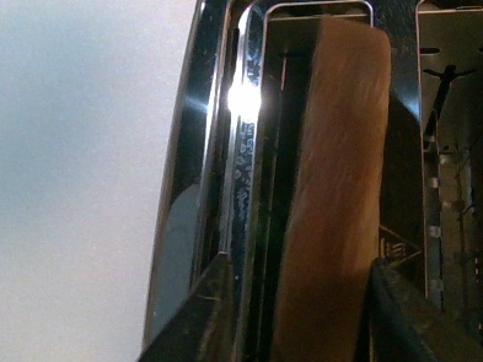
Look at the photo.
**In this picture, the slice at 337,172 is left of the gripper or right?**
right

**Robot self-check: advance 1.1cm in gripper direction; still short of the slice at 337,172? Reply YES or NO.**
YES.

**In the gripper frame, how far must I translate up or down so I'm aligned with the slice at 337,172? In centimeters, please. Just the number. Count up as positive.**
0.9

